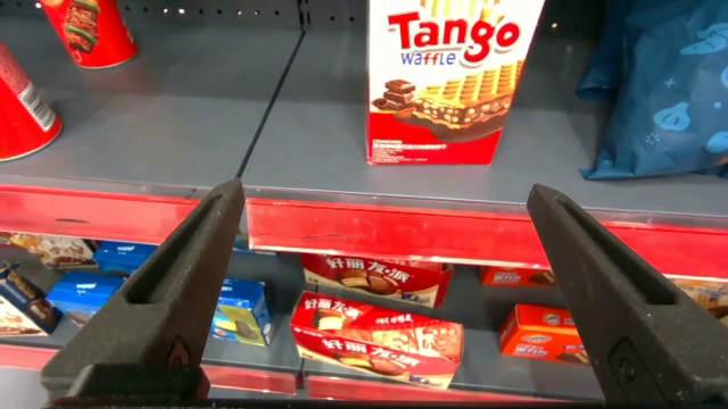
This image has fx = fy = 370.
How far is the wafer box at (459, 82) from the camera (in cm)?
24.8
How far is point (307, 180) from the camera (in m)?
0.294
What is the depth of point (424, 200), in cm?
28.1
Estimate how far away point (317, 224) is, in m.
0.285
